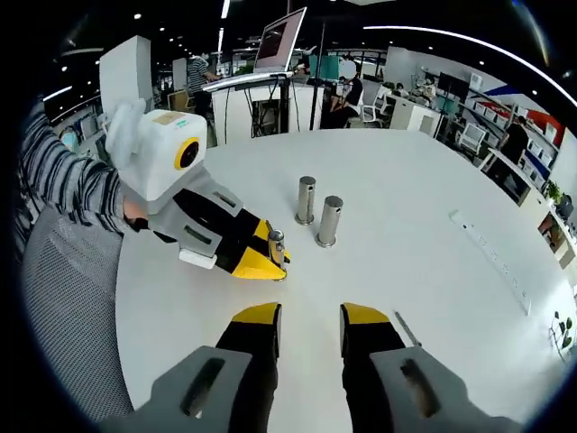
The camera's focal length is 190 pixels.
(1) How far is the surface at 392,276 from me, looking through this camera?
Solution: 8.1 inches from the camera.
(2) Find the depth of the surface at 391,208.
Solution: I'd say 11.7 inches.
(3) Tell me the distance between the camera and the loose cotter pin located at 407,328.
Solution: About 6.2 inches from the camera.
